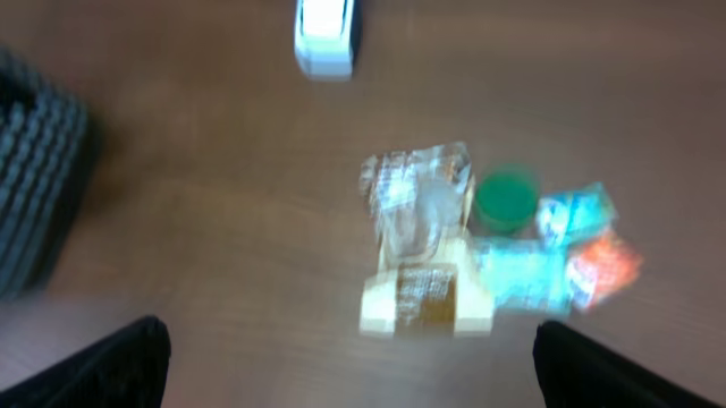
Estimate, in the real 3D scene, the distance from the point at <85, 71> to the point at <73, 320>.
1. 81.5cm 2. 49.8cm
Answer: 2. 49.8cm
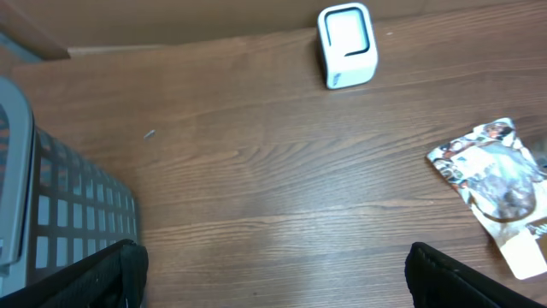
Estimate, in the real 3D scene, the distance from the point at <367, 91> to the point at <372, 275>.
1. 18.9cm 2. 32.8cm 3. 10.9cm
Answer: 2. 32.8cm
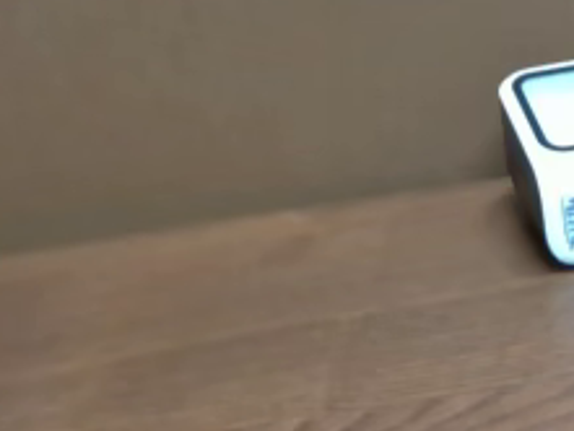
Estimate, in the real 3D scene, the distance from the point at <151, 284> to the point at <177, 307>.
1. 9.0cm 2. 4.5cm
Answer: 2. 4.5cm
